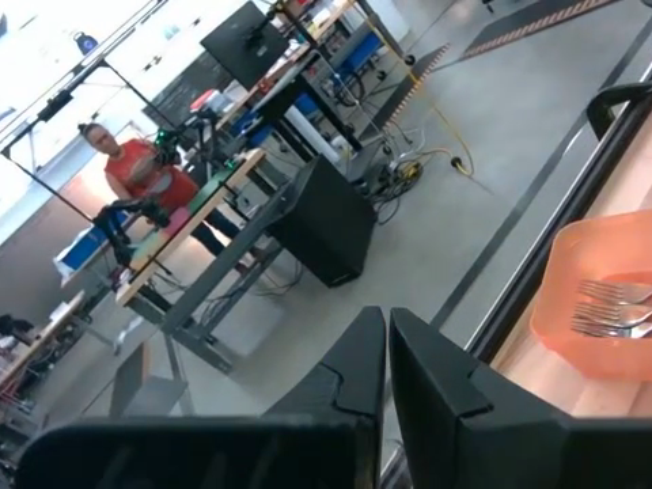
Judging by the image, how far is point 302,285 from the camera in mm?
3058

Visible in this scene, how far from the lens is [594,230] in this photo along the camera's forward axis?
381 millimetres

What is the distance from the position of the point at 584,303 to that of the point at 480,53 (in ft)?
12.620

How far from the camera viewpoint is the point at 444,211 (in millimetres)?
2431

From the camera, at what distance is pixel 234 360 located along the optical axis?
2999 millimetres

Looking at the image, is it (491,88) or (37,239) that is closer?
(491,88)

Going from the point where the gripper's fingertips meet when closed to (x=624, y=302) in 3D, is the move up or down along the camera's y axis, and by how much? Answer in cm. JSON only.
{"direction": "down", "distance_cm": 3.1}

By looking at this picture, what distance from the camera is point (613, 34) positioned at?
2.421m

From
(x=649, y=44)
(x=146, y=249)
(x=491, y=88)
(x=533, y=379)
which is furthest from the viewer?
(x=491, y=88)

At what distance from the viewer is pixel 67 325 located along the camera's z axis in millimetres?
5398

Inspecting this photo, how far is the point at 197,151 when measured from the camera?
3.216 m

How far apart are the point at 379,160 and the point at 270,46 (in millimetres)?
1161

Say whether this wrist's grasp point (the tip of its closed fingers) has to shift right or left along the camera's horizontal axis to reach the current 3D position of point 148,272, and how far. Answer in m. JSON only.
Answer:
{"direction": "left", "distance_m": 1.060}

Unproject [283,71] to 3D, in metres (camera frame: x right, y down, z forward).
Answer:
(-0.341, -1.391, 3.562)

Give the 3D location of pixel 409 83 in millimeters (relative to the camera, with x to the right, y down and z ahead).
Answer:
(836, -1604, 4362)

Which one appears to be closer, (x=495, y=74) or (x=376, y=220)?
(x=376, y=220)

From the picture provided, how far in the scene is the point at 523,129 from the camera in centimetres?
242.4

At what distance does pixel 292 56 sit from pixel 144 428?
12.566ft

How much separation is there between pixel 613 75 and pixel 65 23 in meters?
4.498

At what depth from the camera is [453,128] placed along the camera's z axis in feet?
10.096

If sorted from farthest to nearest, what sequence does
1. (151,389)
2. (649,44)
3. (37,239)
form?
(37,239)
(151,389)
(649,44)

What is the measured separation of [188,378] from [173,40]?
3.285 meters

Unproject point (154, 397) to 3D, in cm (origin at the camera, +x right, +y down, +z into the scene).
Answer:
(-136.5, 121.9, 354.2)

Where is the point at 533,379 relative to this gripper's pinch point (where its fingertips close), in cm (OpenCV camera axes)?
(17.4, 10.3, 28.2)

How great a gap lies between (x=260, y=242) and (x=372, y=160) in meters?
1.087

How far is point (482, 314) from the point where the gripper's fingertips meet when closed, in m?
1.750

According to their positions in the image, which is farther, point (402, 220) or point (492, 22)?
point (492, 22)
